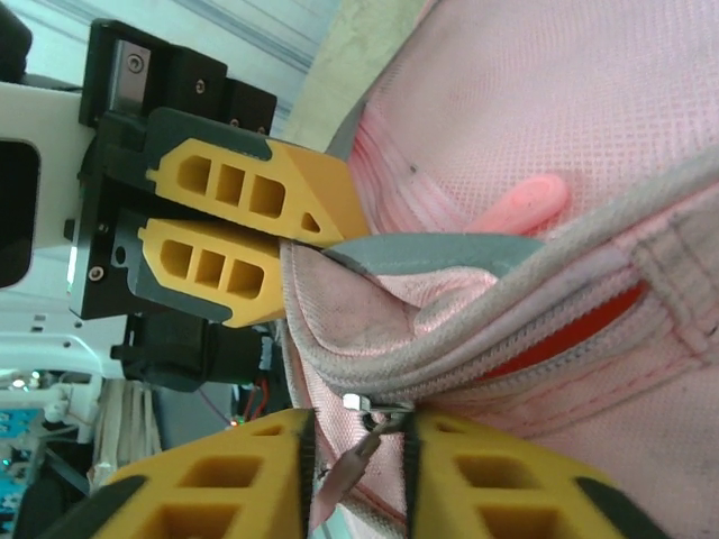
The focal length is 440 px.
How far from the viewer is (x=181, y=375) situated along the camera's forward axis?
0.407 metres

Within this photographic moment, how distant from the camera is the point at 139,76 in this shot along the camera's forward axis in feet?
0.453

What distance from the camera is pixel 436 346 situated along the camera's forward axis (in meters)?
0.078

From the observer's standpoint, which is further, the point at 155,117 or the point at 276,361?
the point at 276,361

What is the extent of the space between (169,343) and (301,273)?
349mm

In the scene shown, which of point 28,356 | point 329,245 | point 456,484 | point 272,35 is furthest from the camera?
point 272,35

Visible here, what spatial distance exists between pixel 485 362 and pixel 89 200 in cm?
12.2

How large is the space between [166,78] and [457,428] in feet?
0.461

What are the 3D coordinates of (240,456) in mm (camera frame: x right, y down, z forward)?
(-20, 31, 71)

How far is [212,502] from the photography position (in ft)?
0.191

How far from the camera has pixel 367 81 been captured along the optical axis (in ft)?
1.517

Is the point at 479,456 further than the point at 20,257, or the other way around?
the point at 20,257

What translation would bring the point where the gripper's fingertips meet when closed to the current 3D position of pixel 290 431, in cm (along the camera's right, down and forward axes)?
(-1.4, -0.6, -1.5)

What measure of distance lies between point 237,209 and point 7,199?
0.070 meters

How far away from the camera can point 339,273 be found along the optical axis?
0.109m

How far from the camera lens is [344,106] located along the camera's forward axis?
1.623 feet

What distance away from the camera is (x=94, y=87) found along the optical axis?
5.18 inches

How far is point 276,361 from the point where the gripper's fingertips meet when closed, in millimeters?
373

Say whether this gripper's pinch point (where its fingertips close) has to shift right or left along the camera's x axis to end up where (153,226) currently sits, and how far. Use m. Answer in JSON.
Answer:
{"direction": "left", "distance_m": 0.060}

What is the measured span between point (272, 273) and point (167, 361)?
0.336m

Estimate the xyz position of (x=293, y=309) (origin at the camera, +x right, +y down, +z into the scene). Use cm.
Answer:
(-1.6, 1.0, 10.3)

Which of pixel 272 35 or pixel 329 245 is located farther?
pixel 272 35

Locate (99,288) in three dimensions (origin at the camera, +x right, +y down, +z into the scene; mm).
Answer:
(-82, 6, 136)

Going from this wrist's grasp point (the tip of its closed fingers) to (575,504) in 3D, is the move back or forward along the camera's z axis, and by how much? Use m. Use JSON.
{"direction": "back", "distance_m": 0.037}

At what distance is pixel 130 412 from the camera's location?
757 mm

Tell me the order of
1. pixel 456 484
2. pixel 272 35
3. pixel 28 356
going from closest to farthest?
pixel 456 484
pixel 28 356
pixel 272 35

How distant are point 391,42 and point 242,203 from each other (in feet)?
1.271
